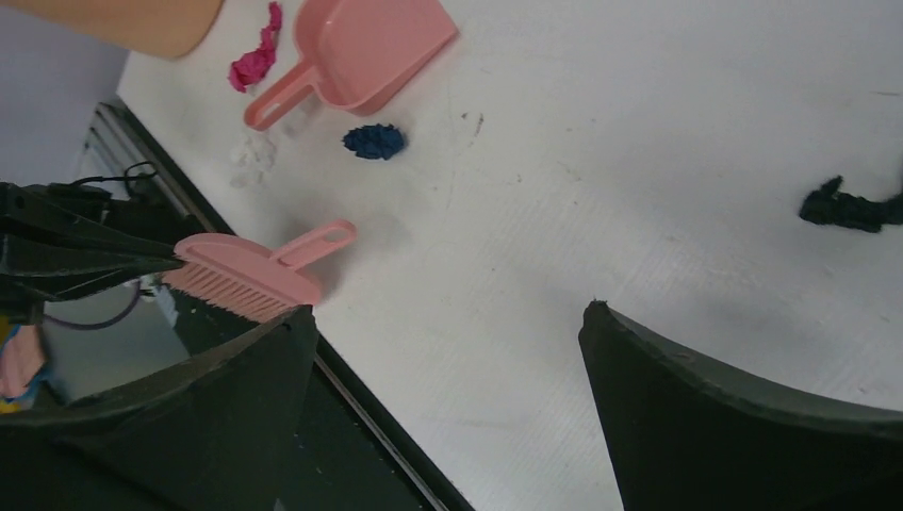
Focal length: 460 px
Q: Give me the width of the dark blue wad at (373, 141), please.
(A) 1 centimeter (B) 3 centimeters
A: B
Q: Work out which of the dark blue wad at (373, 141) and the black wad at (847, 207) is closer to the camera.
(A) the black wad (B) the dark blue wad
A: A
